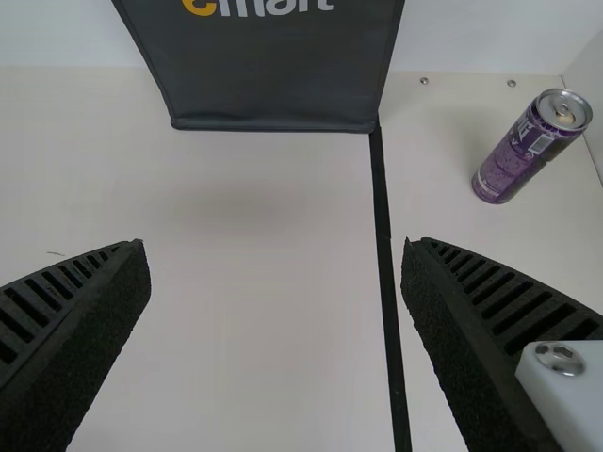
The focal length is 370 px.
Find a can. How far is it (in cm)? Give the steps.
Pixel: (513, 163)
Edge pixels: (512, 127), (546, 163)
Apparent size = √((546 − 512)² + (163 − 127)²) = 50 px
Real size ≈ 5.4 cm
Distance = focal length × real size / apparent size = 370 × 5.4 / 50 = 40.0 cm
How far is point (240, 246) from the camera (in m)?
0.46
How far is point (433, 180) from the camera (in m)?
0.51
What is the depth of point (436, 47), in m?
0.56
